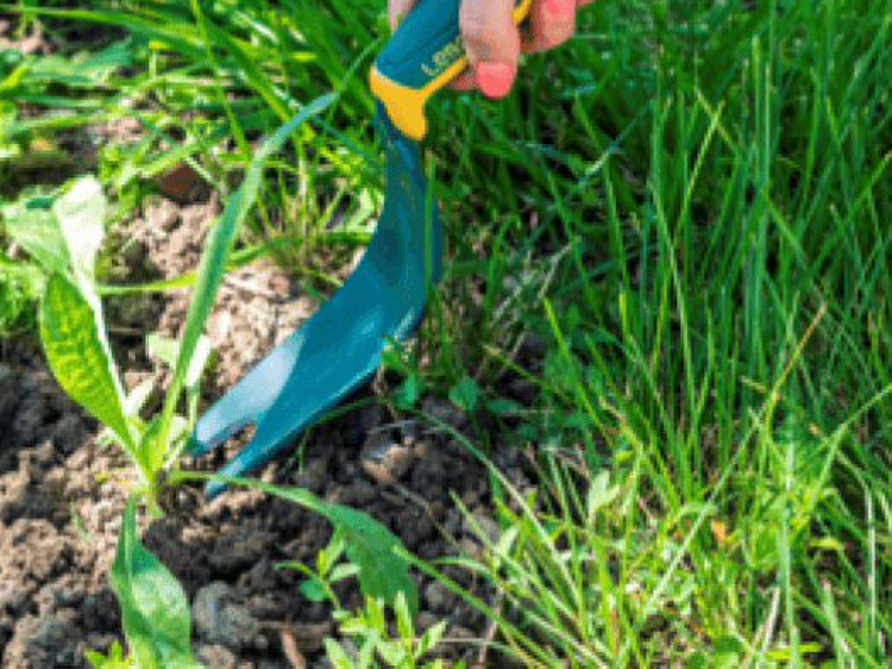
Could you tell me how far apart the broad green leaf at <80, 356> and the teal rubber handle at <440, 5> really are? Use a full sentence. The Euclidean distance from the broad green leaf at <80, 356> to the teal rubber handle at <440, 5> measures 20 cm.
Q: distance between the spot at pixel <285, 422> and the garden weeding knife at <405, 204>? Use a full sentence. The distance separating the spot at pixel <285, 422> and the garden weeding knife at <405, 204> is roughly 11 cm.
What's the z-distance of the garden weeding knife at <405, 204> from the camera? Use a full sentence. From where the picture was taken, the garden weeding knife at <405, 204> is about 69 cm away.
